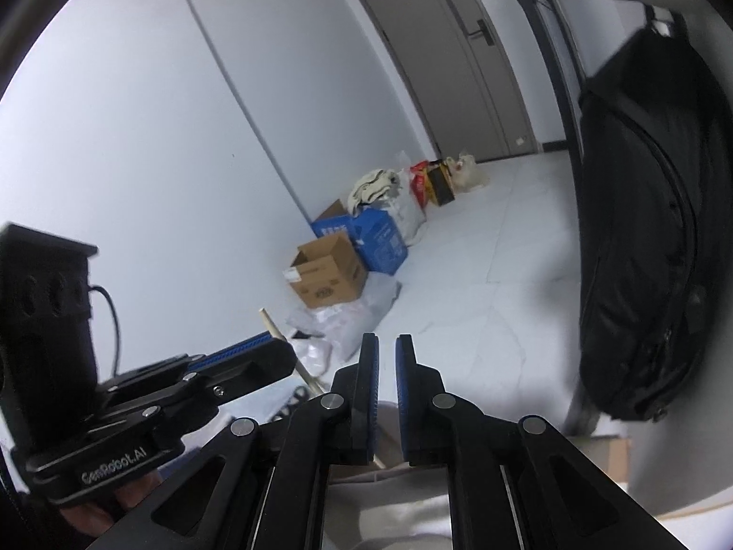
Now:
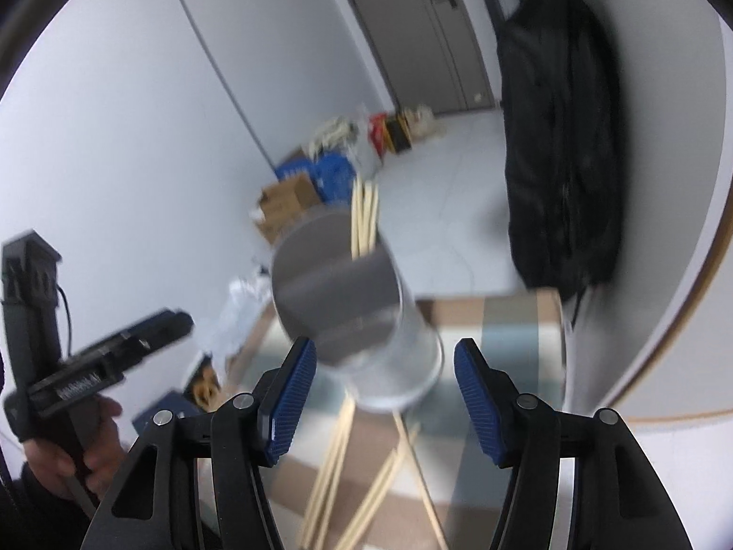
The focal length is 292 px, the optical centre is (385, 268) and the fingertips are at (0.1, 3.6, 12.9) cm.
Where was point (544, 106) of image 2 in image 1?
[671, 246]
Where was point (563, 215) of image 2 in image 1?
[655, 356]
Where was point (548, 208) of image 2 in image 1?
[641, 349]
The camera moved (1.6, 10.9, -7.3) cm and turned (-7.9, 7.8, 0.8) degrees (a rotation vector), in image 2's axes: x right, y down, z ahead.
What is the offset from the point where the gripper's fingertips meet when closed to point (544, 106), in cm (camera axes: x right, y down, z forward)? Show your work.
Same point in image 1: (671, 246)
Lens distortion: too large to triangulate
Depth by eye ≈ 20.8 cm
Right of the camera ≈ 14.5 cm
Down from the camera ≈ -14.8 cm
Offset = (right, down, depth) − fingertips = (14.5, -14.8, 20.8) − (0.1, 3.6, 12.9) = (14.4, -18.4, 7.9) cm
Would the fingertips close on that exact spot? no
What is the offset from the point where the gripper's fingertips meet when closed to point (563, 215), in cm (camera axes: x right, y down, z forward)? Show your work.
Same point in image 1: (655, 356)
Lens distortion: too large to triangulate
Depth by eye ≈ 28.2 cm
Right of the camera ≈ 20.1 cm
Down from the camera ≈ -6.0 cm
Offset = (right, down, depth) − fingertips = (20.1, -6.0, 28.2) − (0.1, 3.6, 12.9) = (20.0, -9.6, 15.3) cm
Would the fingertips close on that exact spot? no
